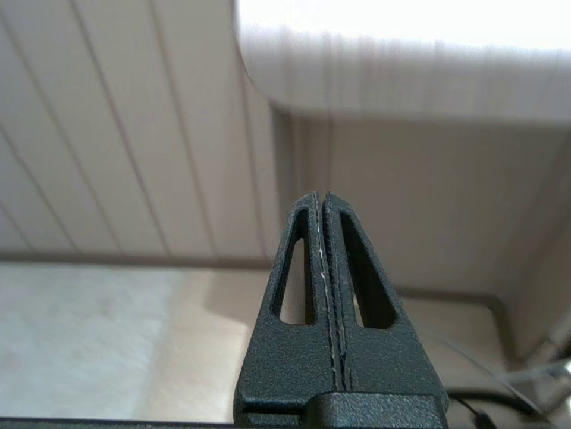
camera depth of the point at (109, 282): 97.4 centimeters
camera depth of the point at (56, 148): 78.8 centimeters
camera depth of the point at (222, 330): 86.1 centimeters
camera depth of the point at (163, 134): 73.4 centimeters
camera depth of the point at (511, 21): 19.5 centimeters
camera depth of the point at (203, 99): 67.5 centimeters
